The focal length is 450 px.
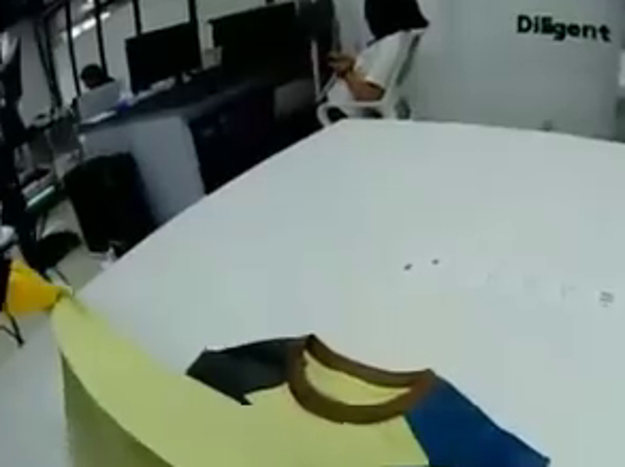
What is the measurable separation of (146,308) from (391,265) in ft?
1.070

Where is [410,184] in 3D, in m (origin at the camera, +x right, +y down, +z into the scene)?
(0.160, -0.082, 0.735)

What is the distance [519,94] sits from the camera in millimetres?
2346

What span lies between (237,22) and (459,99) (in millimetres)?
1948

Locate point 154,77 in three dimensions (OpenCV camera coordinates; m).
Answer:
(-1.089, -0.999, 2.712)

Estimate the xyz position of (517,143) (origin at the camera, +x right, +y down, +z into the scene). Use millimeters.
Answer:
(409, -195, 850)

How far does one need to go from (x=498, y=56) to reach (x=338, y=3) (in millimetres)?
982

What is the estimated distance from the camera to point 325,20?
2406mm

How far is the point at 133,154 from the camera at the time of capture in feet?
7.982

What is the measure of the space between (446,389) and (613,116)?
1.818 metres

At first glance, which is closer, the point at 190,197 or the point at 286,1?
the point at 190,197

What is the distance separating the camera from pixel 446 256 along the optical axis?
0.525m

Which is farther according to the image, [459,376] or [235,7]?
[235,7]

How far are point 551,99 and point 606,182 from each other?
1.937 m

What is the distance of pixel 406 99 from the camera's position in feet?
6.834

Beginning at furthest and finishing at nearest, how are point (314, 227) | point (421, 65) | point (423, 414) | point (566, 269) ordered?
point (421, 65), point (314, 227), point (566, 269), point (423, 414)

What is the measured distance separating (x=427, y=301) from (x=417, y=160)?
434 millimetres

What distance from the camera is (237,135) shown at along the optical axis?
7.720 feet

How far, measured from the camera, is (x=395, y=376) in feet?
1.213

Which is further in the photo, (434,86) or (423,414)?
(434,86)

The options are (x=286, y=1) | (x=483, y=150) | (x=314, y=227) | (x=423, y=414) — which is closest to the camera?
(x=423, y=414)

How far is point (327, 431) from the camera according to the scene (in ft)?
1.100

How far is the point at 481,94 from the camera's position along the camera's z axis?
248.6cm
